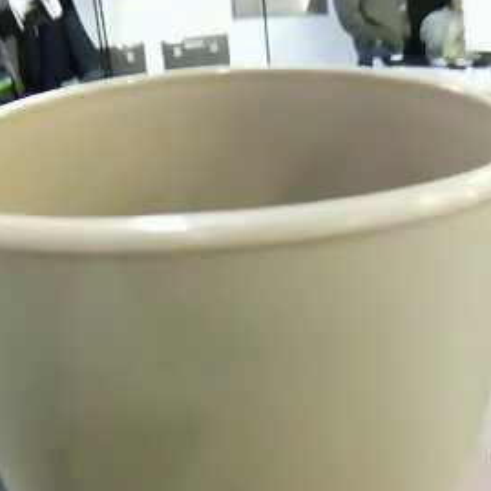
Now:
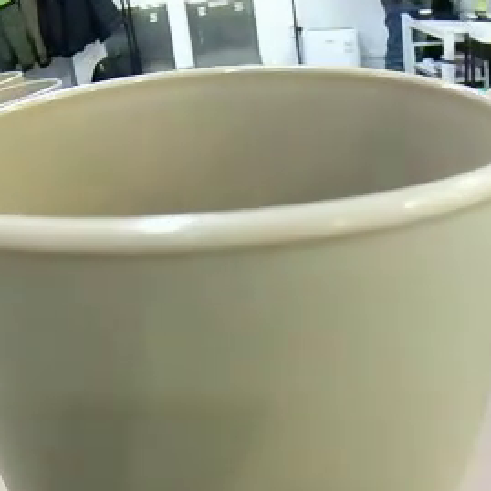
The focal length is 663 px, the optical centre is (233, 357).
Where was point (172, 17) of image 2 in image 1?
[148, 57]
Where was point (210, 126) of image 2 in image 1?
moved
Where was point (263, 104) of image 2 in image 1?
moved
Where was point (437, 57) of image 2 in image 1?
hidden
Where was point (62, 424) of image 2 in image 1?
on the gripper
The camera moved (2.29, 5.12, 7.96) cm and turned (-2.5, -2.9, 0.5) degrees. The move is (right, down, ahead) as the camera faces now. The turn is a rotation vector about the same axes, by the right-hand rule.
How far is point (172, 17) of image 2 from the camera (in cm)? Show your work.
Same point in image 1: (148, 57)
Lens distortion: too large to triangulate
Depth ≈ 376.4 cm
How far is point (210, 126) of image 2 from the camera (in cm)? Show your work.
Same point in image 1: it moved, so can't triangulate
Depth ≈ 11.2 cm
